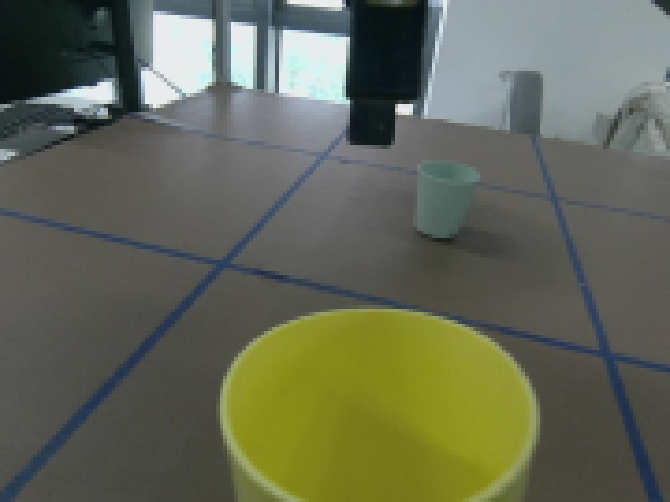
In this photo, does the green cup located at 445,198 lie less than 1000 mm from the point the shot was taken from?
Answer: Yes
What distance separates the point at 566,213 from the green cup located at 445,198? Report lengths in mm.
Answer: Roughly 272 mm
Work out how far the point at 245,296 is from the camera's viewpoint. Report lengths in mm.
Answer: Roughly 489 mm
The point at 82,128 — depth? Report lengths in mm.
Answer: Roughly 1035 mm
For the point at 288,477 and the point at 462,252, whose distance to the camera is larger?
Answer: The point at 462,252
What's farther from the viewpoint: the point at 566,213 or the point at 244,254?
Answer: The point at 566,213
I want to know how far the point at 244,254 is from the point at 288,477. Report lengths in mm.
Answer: Roughly 417 mm
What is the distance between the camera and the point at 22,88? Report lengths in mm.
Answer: Roughly 856 mm
